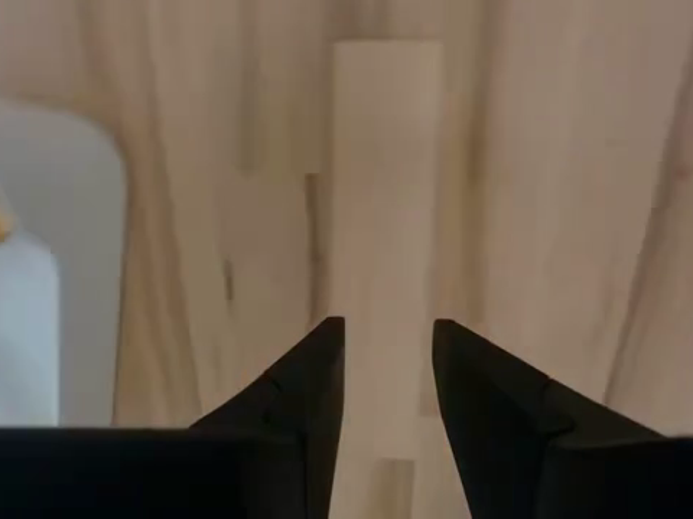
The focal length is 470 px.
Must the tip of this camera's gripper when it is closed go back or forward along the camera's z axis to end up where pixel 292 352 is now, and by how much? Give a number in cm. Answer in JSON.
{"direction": "back", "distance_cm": 2.4}

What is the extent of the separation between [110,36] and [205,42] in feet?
0.120

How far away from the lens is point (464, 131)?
18.7 cm

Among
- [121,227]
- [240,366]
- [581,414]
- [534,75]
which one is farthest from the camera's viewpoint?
[240,366]

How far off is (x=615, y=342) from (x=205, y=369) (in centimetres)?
19.9

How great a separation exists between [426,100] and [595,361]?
14.8cm

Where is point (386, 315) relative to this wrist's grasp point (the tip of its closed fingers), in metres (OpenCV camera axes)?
(0.007, 0.006, 0.108)

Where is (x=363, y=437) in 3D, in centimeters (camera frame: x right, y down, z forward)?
(0.9, 9.3, 24.3)

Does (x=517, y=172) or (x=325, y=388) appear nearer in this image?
(x=325, y=388)

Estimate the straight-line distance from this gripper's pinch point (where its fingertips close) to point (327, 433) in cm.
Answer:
3.7

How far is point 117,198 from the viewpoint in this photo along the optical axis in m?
0.198

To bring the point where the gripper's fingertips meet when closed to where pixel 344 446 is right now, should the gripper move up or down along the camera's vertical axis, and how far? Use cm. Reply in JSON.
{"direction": "down", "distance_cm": 7.9}

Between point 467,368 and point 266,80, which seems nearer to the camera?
point 467,368

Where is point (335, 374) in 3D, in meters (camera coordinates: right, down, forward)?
(-0.002, 0.021, 0.087)

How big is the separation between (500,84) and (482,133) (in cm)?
1.9

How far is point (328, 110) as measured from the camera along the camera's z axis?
0.186m

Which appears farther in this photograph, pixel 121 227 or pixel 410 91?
pixel 121 227

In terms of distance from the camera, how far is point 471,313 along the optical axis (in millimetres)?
215

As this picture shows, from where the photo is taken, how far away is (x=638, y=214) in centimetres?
19.6

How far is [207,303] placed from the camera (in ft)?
0.716

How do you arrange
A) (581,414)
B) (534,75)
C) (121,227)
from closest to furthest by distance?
(581,414)
(534,75)
(121,227)

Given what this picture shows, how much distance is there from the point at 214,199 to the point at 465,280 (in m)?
0.116

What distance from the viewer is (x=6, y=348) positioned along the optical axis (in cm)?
21.3

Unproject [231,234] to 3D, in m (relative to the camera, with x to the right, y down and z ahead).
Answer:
(-0.050, -0.011, 0.206)

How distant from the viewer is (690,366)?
22.2 cm

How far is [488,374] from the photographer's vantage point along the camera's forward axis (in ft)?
0.247
